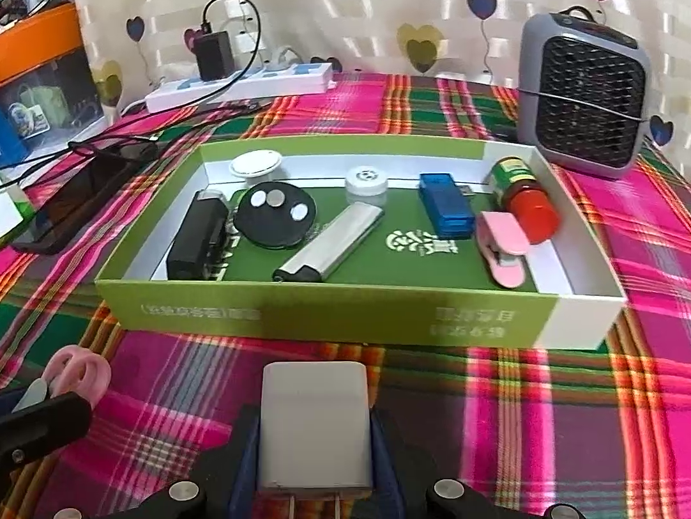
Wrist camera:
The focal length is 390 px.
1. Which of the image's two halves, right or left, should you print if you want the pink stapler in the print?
right
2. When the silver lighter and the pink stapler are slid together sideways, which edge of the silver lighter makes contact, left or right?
right
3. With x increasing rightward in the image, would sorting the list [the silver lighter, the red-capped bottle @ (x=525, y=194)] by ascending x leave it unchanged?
yes
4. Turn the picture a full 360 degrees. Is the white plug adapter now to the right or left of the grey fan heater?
left
